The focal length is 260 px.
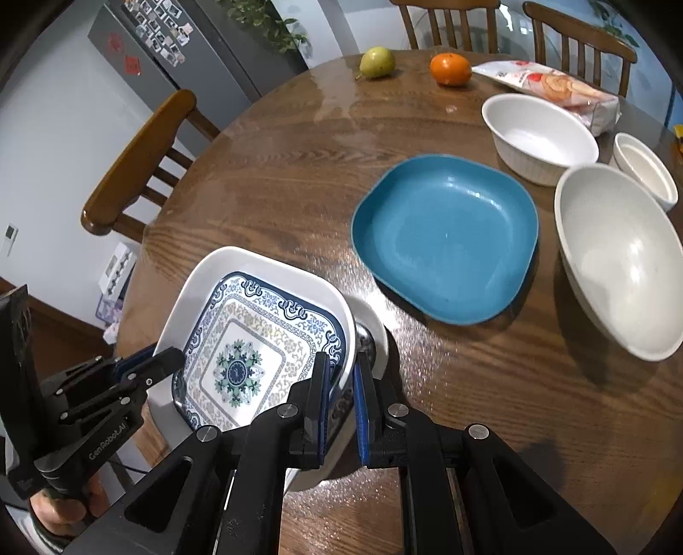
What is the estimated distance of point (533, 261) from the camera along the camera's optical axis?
15.6 cm

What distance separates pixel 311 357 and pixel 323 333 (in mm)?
14

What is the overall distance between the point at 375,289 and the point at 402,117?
232 mm

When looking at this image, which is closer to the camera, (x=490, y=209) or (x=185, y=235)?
(x=490, y=209)

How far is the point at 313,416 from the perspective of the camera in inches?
3.04

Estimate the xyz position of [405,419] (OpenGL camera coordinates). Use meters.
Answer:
(0.021, -0.040, -0.074)

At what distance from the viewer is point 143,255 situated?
1.150ft

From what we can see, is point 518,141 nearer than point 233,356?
No

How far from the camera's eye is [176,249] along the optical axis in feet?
1.03

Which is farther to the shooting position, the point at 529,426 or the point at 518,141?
the point at 518,141

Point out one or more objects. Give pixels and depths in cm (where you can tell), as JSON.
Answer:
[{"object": "snack bag", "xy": [551, 86]}, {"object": "blue square plate", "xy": [444, 239], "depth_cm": 18.4}, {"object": "white dish", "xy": [378, 337], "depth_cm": 15.1}, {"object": "large white bowl", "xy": [619, 256]}, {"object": "ribbed white bowl", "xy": [538, 132], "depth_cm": 17.7}, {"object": "pear", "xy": [376, 62]}]

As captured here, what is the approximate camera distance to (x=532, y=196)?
0.17m

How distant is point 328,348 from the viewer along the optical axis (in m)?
0.14

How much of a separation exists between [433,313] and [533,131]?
0.768ft

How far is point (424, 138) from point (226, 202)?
0.25 metres

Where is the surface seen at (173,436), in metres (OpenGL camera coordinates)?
(-0.120, -0.104, -0.141)

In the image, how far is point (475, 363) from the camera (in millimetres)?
148

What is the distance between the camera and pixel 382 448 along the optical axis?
0.07 m
